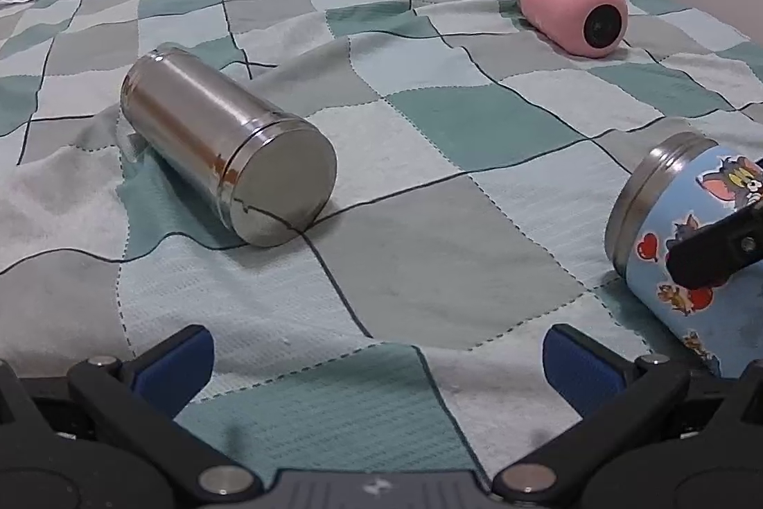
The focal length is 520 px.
Suppose this picture is shown in a mirrored, selfie-style preview. Does the pink cup seen at [573, 5] appear on the left or right side of the steel cup seen at [228, 147]?
A. left B. right
=> A
To drop the pink cup seen at [573, 5] out of the shot soonest, which way should the camera pan, left or right?
A. right B. left
=> B
